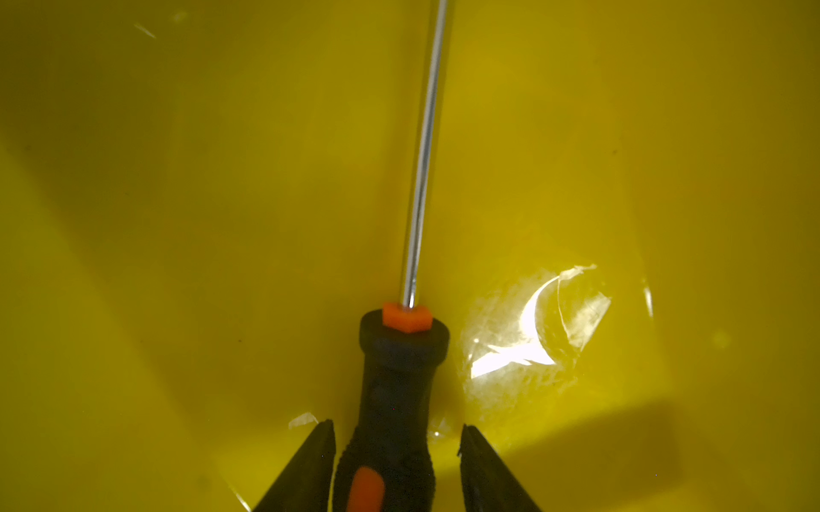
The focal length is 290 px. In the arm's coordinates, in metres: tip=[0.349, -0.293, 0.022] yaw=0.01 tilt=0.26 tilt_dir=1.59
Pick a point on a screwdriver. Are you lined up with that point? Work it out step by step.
Screwdriver: at (402, 381)
Spot straight below the gripper: (400, 427)
Error right in the picture ≈ 0.000 m
Error up in the picture ≈ 0.024 m
Picture right, in the arm's axes = (cos(yaw), sin(yaw)) = (cos(0.01), sin(0.01)) = (1.000, 0.010)
Picture up, in the arm's axes = (-sin(yaw), cos(yaw)) = (-0.010, 1.000)
Move = error right × picture right + error up × picture up = 0.000 × (1.000, 0.010) + 0.024 × (-0.010, 1.000) = (0.000, 0.024) m
New position = tip + move = (0.349, -0.293) + (0.000, 0.024) = (0.349, -0.269) m
Length of the move = √(0.000² + 0.024²) = 0.024 m
Lined up (within 0.02 m)? 0.024 ≥ 0.02, so no
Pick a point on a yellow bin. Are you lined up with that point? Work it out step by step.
Yellow bin: at (177, 222)
Spot straight below the gripper: (400, 427)
Error right in the picture ≈ -0.065 m
Error up in the picture ≈ 0.063 m
Picture right, in the arm's axes = (cos(yaw), sin(yaw)) = (cos(0.01), sin(0.01)) = (1.000, 0.010)
Picture up, in the arm's axes = (-sin(yaw), cos(yaw)) = (-0.010, 1.000)
Move = error right × picture right + error up × picture up = -0.065 × (1.000, 0.010) + 0.063 × (-0.010, 1.000) = (-0.066, 0.062) m
New position = tip + move = (0.349, -0.293) + (-0.066, 0.062) = (0.283, -0.231) m
Length of the move = √((-0.066)² + 0.062²) = 0.091 m
Lined up (within 0.02 m)? 0.091 ≥ 0.02, so no
